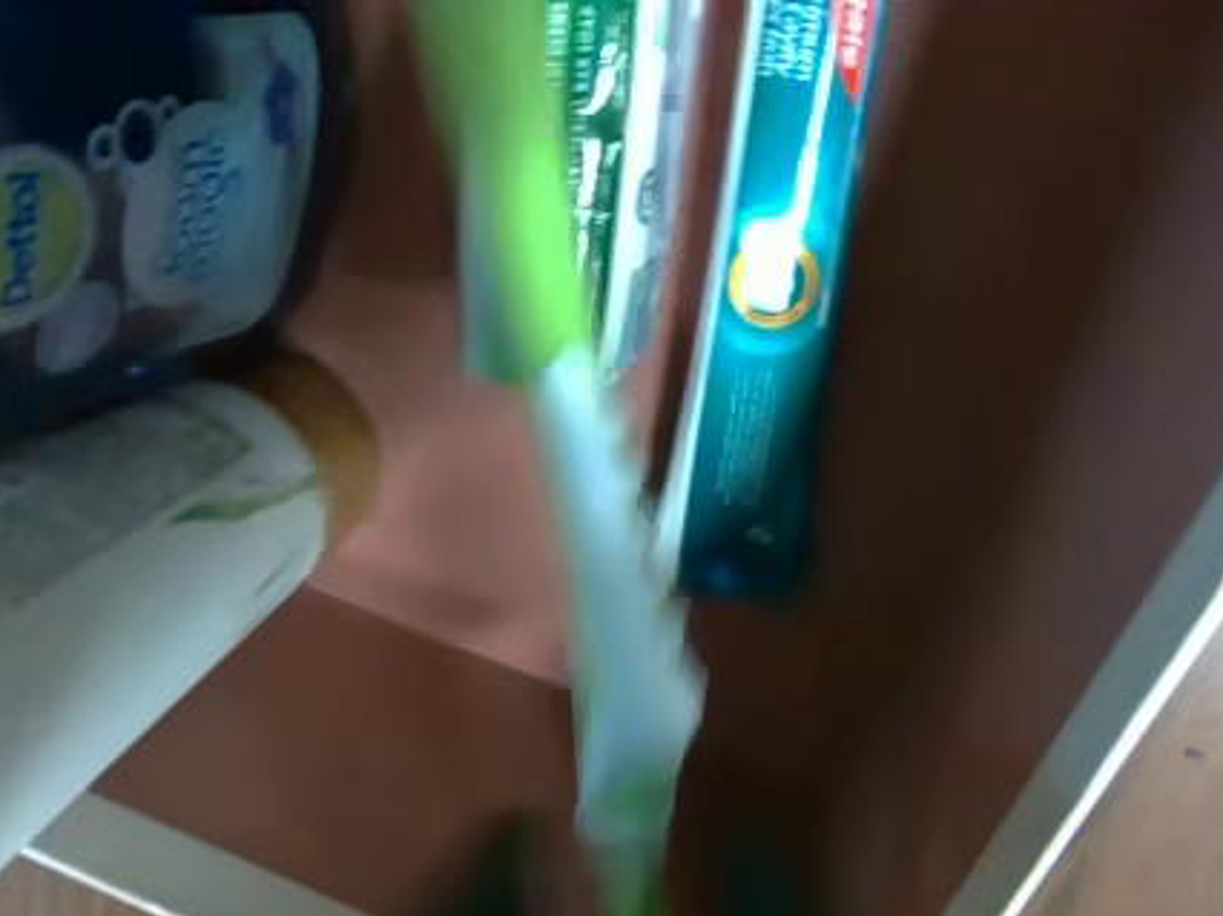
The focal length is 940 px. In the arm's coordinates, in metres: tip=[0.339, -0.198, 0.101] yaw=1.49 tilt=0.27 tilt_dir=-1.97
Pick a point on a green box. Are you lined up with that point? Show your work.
Green box: at (618, 145)
Where the gripper would land: (718, 520)
Error right in the picture ≈ -0.015 m
Error up in the picture ≈ 0.068 m
Picture right, in the arm's axes = (cos(yaw), sin(yaw)) = (cos(1.49), sin(1.49)) = (0.081, 0.997)
Picture up, in the arm's axes = (-sin(yaw), cos(yaw)) = (-0.997, 0.081)
Move = error right · picture right + error up · picture up = -0.015 · (0.081, 0.997) + 0.068 · (-0.997, 0.081) = (-0.069, -0.009) m
New position = tip + move = (0.339, -0.198) + (-0.069, -0.009) = (0.270, -0.207) m
Distance to move = √((-0.069)² + (-0.009)²) = 0.070 m
Lined up (within 0.02 m)? 0.070 ≥ 0.02, so no
